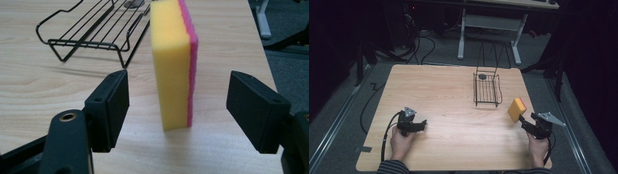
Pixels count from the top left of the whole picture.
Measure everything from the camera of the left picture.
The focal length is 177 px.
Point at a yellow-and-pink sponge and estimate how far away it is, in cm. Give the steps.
Position in the image: (173, 62)
Edges: (153, 65), (196, 60)
Size in pixels = sqrt((196 - 153)**2 + (65 - 60)**2) = 43 px
Physical size ~ 2.9 cm
Depth = focal length * physical size / size in pixels = 177 * 2.9 / 43 = 11.9 cm
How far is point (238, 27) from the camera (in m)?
0.306
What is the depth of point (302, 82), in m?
0.987
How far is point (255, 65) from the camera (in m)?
0.239
